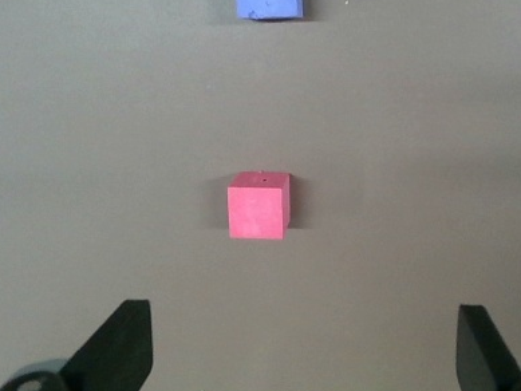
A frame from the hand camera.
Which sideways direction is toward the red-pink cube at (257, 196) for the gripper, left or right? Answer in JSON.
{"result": "left"}
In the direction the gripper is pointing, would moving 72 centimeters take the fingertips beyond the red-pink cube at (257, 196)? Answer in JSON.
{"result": true}
